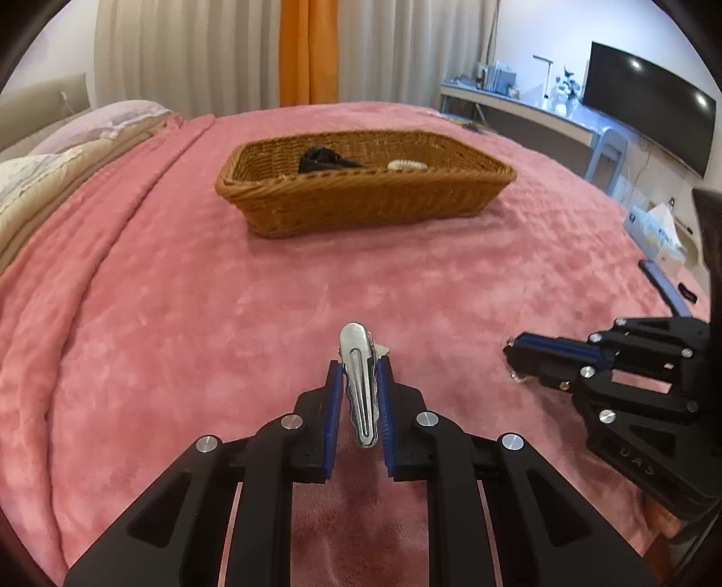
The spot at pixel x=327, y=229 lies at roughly 23.9 cm from the camera.
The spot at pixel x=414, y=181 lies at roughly 20.0 cm from the camera.
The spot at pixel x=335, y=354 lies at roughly 15.1 cm from the camera.
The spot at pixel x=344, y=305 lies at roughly 17.8 cm from the camera.
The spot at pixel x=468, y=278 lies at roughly 20.1 cm from the camera.
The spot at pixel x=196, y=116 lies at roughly 132.0 cm from the camera.
